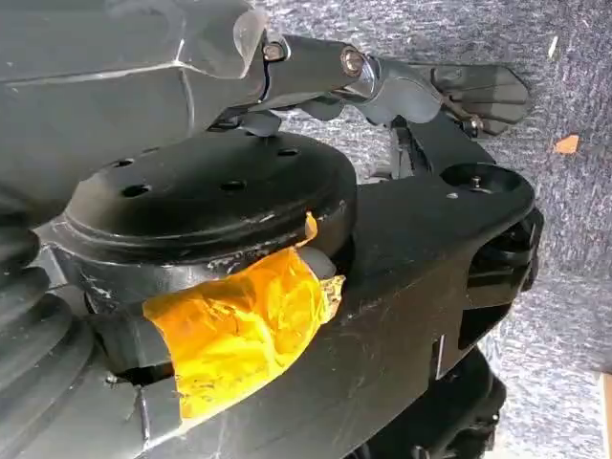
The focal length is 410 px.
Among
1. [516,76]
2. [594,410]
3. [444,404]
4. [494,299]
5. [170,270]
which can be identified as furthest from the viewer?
[594,410]

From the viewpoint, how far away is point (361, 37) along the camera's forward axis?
65.0cm

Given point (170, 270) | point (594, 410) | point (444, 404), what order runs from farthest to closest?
point (594, 410), point (444, 404), point (170, 270)

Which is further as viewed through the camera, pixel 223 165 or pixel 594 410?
pixel 594 410

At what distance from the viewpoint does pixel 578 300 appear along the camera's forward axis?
671 mm

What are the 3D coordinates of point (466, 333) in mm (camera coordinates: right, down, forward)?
(95, 62, 237)

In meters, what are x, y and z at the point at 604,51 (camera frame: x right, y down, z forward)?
(0.384, -0.230, 0.499)

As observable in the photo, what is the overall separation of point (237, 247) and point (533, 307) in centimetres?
75.0

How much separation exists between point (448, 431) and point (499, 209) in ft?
0.593

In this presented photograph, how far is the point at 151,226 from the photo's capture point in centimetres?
12.9

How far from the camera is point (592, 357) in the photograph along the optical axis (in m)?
0.712

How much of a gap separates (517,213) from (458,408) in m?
0.177

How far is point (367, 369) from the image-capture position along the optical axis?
179 millimetres

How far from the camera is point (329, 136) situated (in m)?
0.759

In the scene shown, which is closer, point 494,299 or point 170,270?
point 170,270

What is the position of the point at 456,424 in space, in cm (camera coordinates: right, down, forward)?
(11.6, 15.0, 30.6)

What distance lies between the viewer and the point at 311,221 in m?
0.137

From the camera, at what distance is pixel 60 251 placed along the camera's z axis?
0.134 metres

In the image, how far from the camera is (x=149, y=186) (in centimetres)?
14.4

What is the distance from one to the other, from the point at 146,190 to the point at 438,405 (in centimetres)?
27.9

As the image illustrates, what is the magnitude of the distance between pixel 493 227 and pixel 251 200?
0.136 meters

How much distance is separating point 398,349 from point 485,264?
0.270 ft

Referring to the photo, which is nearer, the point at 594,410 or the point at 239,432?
the point at 239,432
